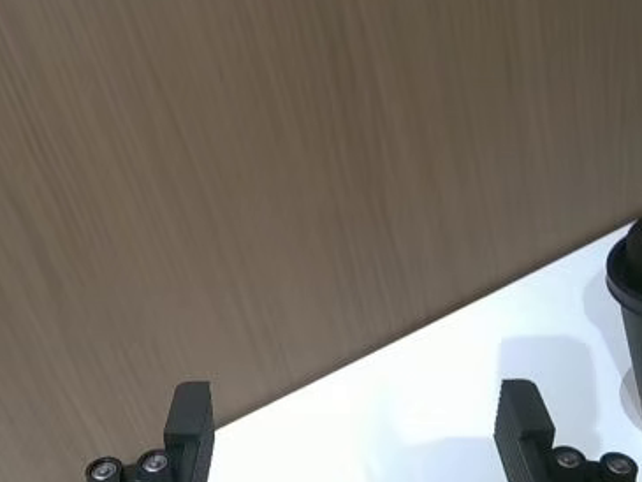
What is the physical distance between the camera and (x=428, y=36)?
0.418 m

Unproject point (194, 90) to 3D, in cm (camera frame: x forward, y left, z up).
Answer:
(36.9, 6.7, 7.9)

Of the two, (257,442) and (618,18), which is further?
(618,18)

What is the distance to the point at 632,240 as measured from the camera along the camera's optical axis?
290 mm

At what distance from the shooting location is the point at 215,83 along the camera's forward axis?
0.373 meters

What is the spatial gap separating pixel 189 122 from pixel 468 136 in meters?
0.185

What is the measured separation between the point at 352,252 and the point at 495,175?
0.378ft

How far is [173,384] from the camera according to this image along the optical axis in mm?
414

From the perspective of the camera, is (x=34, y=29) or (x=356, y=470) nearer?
(x=34, y=29)

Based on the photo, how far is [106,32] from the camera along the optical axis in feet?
1.123

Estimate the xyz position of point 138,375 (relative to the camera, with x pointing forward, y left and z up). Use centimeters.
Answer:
(40.3, 10.7, -7.9)

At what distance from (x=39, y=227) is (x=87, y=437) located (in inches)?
5.08

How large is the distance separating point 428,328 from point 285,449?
0.440 ft

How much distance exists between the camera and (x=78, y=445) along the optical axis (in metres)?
0.400

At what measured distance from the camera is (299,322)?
17.28 inches

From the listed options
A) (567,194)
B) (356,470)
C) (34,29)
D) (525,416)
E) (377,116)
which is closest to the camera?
(525,416)

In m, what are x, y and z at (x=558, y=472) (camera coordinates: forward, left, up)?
(0.148, -0.052, -0.050)

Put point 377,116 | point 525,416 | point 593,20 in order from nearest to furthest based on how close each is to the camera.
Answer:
point 525,416
point 377,116
point 593,20

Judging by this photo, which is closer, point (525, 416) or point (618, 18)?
point (525, 416)

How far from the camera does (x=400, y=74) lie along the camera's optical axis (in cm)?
41.8

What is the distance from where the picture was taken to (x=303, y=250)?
42.5 centimetres

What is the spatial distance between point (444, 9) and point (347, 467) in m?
0.272

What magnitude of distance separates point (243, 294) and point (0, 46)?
0.184 metres
